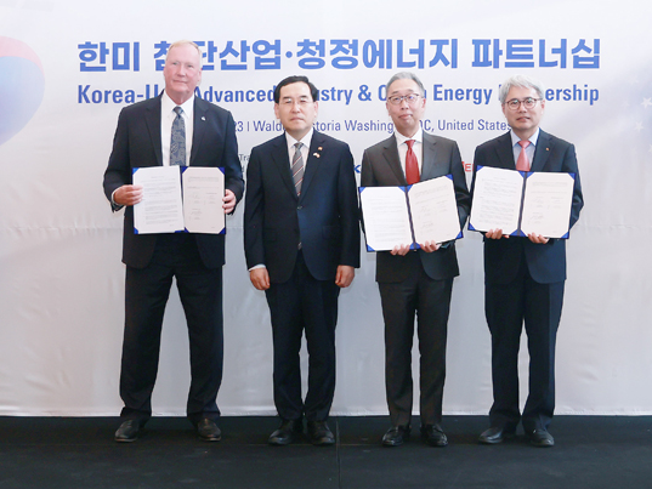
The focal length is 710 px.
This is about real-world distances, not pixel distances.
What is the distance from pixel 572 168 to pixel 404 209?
0.83 m

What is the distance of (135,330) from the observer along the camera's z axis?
3.47m

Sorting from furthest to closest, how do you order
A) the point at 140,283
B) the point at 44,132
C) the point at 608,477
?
the point at 44,132 > the point at 140,283 > the point at 608,477

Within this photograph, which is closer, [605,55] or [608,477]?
[608,477]

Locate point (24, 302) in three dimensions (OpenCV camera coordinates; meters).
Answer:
(-1.74, 0.34, 4.12)

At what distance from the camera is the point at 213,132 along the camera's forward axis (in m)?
3.43

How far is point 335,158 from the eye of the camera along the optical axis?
132 inches

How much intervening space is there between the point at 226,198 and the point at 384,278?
824mm

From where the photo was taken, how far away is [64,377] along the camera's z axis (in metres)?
4.12

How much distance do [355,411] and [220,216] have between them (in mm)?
1495

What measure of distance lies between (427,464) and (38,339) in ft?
7.87

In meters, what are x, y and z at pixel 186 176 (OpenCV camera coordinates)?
(-0.65, -0.32, 3.31)

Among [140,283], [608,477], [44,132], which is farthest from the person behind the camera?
[44,132]

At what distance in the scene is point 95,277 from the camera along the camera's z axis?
4.10m

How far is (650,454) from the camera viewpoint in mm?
3222

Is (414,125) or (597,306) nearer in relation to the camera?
(414,125)

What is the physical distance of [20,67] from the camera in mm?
4065

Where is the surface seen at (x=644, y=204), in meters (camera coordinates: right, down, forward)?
(1.82, -0.23, 3.99)

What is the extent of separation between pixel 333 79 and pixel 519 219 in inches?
56.9

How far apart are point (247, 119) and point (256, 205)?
34.6 inches

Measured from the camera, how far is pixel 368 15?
4.00m

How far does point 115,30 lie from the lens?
405 cm

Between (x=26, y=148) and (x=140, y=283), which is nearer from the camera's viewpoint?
(x=140, y=283)
